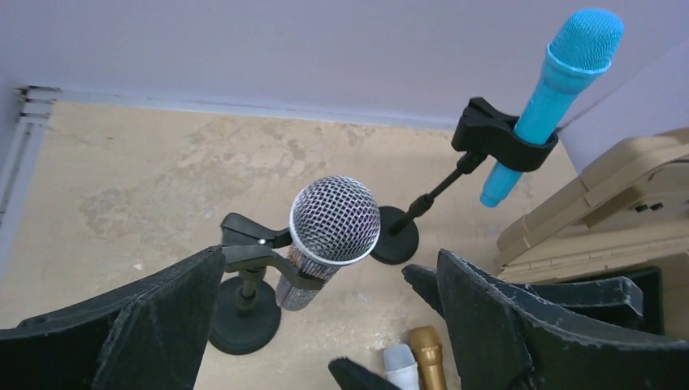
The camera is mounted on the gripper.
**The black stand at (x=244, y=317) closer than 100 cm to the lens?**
Yes

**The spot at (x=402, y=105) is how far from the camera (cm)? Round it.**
About 76 cm from the camera.

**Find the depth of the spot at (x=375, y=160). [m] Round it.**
Somewhere near 0.71 m.

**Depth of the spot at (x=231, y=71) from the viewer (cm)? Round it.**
62 cm from the camera.

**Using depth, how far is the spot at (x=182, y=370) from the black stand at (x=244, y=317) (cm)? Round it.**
Close to 41 cm.

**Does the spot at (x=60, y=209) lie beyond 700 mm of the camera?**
No

